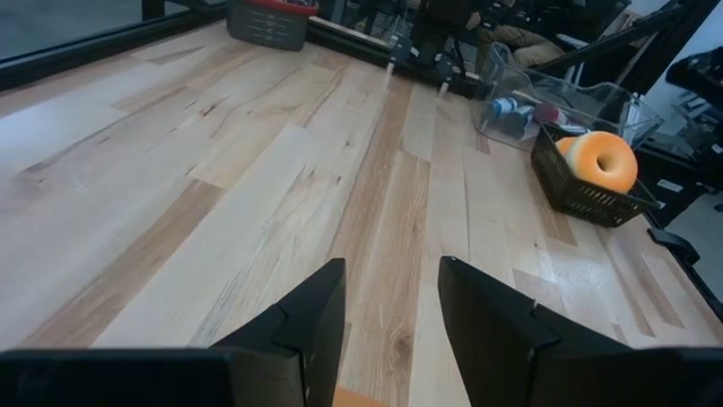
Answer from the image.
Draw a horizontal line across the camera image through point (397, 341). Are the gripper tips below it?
no
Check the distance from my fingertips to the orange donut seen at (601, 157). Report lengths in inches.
16.7in
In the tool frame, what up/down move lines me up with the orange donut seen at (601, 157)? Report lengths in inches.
down: 1.4in
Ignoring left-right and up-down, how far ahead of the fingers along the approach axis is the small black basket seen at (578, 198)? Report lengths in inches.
12.3in
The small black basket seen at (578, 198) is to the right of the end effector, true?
yes
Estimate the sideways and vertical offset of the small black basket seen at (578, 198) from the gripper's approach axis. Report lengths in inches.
right: 9.5in, down: 3.2in
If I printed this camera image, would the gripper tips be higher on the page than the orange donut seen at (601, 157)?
no
